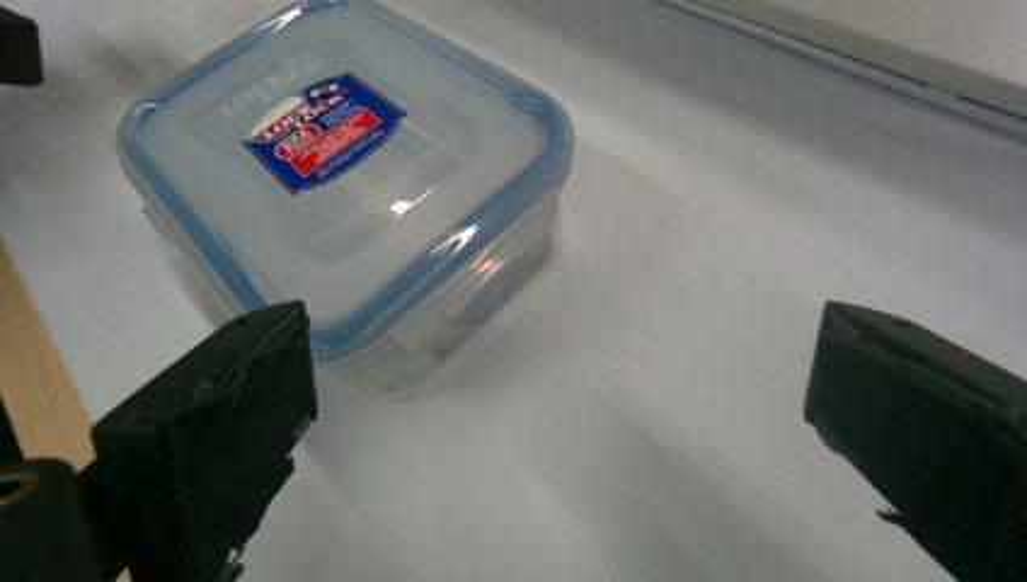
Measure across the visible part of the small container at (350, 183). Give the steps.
True size ≈ 12.0 cm
Edges: (239, 40), (492, 314)
Apparent size = √((492 − 239)² + (314 − 40)²) = 373 px
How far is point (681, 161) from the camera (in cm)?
18.6
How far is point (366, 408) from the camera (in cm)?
15.6
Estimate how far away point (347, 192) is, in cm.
12.7
